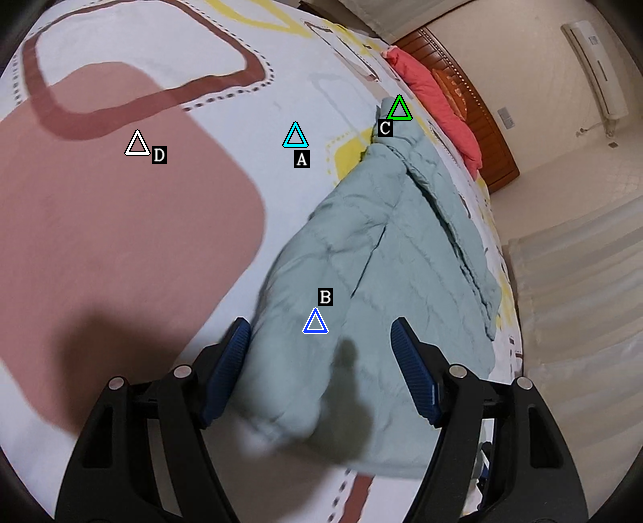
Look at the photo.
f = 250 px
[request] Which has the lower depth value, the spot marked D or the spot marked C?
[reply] the spot marked D
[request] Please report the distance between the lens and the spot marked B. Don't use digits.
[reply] one hundred thirty-two millimetres
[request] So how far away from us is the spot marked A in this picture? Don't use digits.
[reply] one hundred ninety-three millimetres
